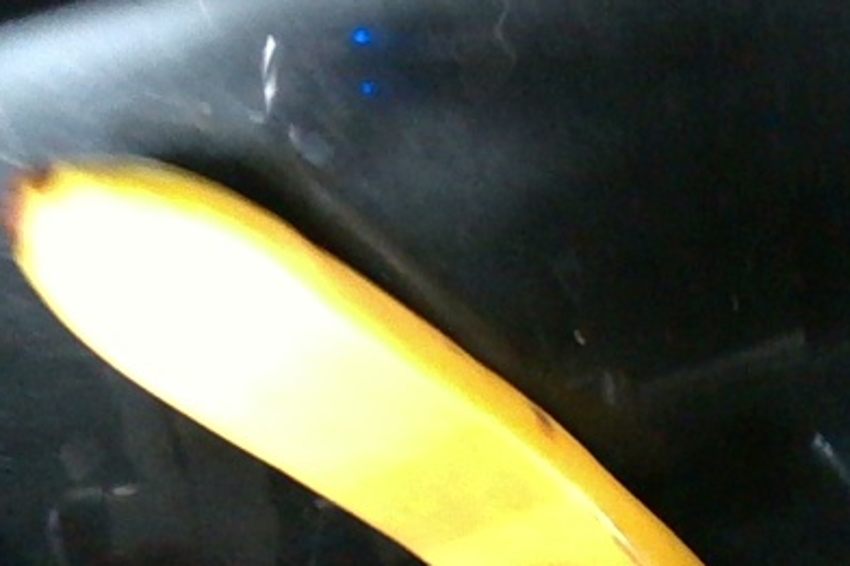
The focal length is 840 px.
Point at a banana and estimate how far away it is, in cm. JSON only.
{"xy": [358, 426], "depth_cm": 16.1}
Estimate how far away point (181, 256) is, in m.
0.145
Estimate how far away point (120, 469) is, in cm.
19.5
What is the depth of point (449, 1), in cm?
16.9
